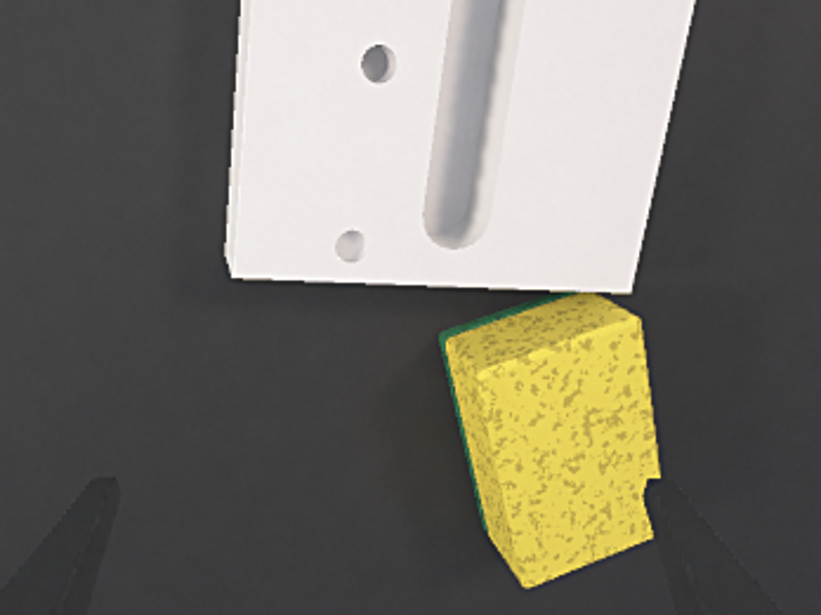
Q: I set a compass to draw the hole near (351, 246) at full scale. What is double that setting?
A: 1.1cm
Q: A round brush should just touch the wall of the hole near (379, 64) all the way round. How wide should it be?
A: 1.1cm
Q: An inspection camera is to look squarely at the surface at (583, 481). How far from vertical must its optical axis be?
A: 0°
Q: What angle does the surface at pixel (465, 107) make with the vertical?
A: 90°
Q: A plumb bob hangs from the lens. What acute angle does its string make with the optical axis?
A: 26°
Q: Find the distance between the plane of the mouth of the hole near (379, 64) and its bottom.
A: 0.9cm
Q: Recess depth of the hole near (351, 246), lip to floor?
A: 0.4cm
